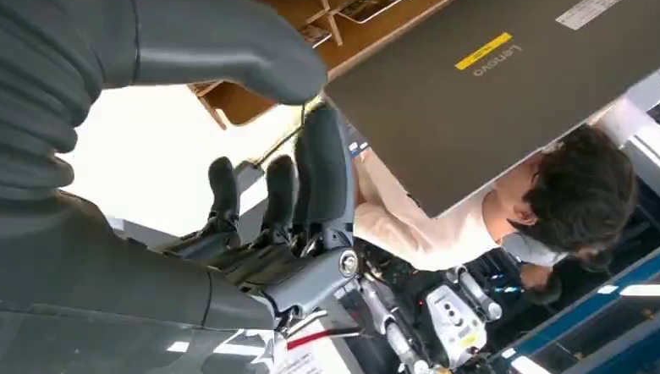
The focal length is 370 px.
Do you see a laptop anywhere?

Yes

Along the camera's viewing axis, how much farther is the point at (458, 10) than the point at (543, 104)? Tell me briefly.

That's about 0.11 m.

